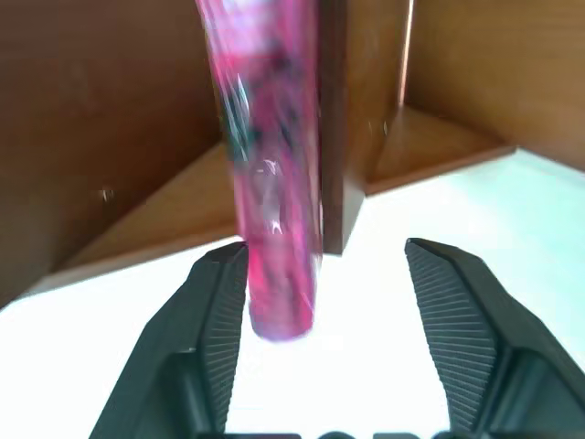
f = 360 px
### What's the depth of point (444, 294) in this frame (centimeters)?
approx. 8.2 centimeters

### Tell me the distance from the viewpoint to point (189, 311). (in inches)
approx. 2.7 inches

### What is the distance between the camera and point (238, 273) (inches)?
approx. 3.6 inches

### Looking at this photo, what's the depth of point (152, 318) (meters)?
approx. 0.071 meters

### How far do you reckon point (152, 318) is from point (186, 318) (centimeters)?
approx. 0.9 centimeters

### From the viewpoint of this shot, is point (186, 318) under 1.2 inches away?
nope

